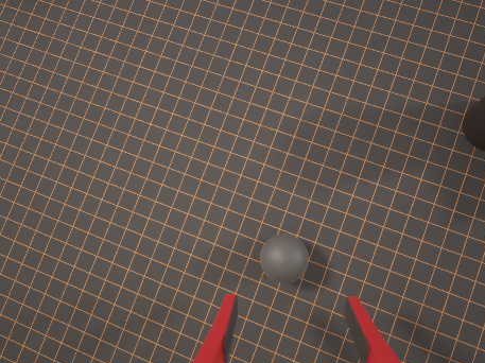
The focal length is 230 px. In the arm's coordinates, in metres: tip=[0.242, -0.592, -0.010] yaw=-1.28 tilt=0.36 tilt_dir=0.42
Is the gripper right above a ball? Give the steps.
Ball: at (283, 258)
Going straight down, the gripper lands at: (289, 276)
Gap right in the image ≈ -0.005 m
Gap up in the image ≈ 0.022 m
Image right, in the arm's axes = (cos(yaw), sin(yaw)) = (cos(-1.28), sin(-1.28)) = (0.287, -0.958)
Image up, in the arm's axes = (-sin(yaw), cos(yaw)) = (0.958, 0.287)
Move = gap right · image right + gap up · image up = -0.005 · (0.287, -0.958) + 0.022 · (0.958, 0.287) = (0.020, 0.011) m
New position = tip + move = (0.242, -0.592) + (0.020, 0.011) = (0.262, -0.581) m
Length of the move = √(0.020² + 0.011²) = 0.023 m
Lined up (within 0.02 m)? 0.023 ≥ 0.02, so no
